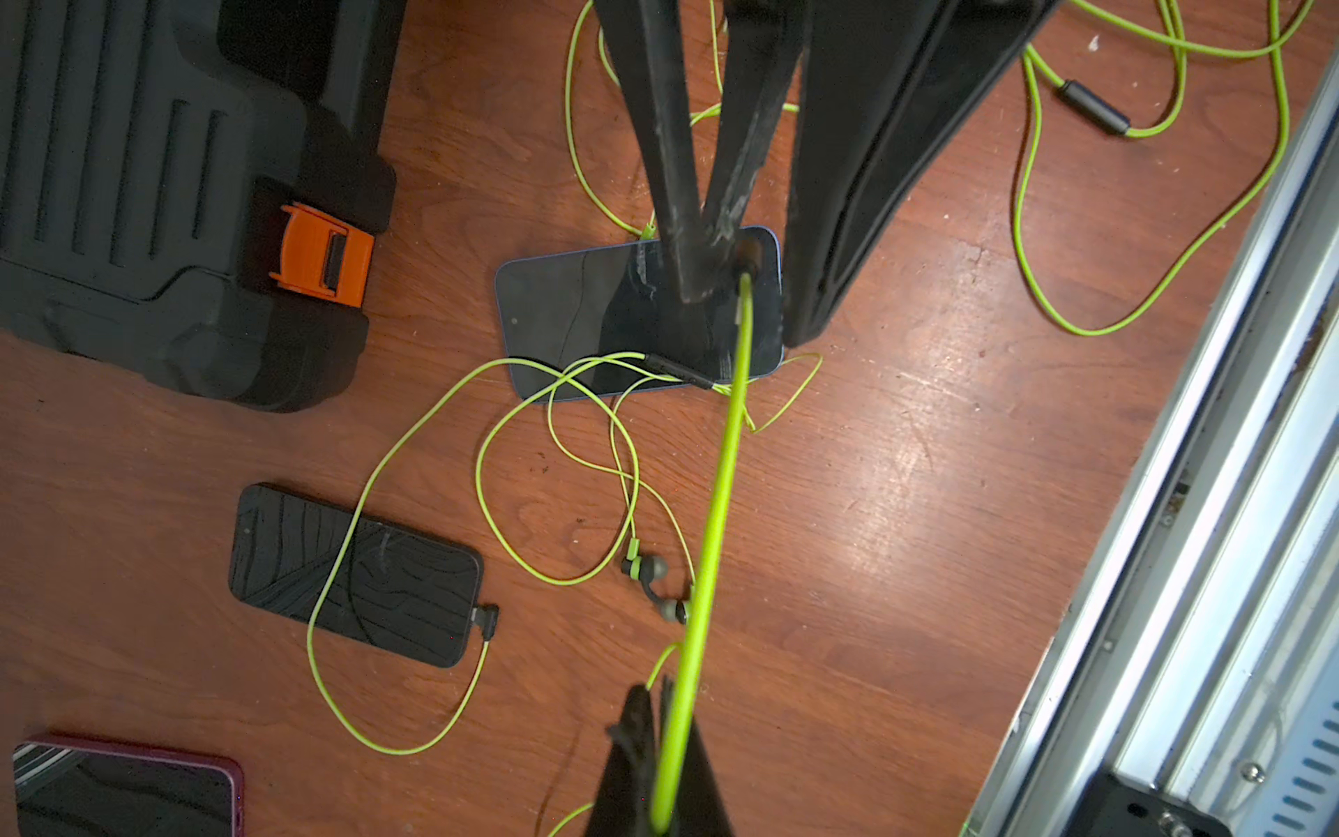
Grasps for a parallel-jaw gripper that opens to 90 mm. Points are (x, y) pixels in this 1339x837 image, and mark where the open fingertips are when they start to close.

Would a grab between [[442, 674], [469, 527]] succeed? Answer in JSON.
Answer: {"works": false, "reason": "off_balance"}

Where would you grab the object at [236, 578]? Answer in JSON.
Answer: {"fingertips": [[355, 644], [384, 500]]}

